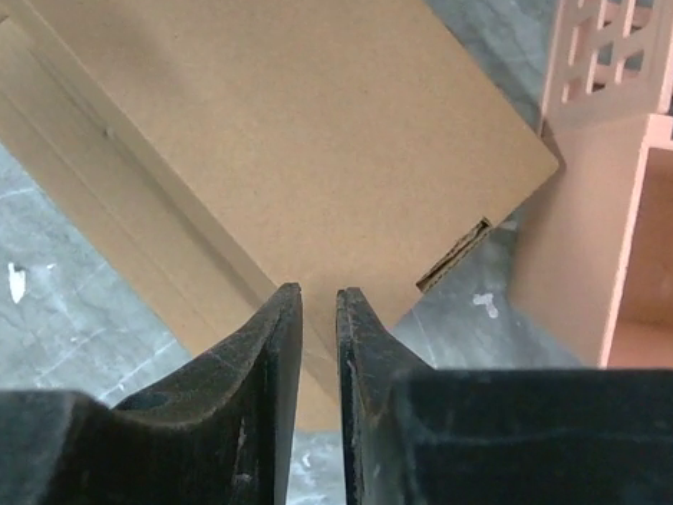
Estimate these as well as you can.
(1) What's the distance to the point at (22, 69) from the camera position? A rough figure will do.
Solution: about 9 inches
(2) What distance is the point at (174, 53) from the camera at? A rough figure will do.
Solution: about 6 inches
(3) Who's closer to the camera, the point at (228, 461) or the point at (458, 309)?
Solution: the point at (228, 461)
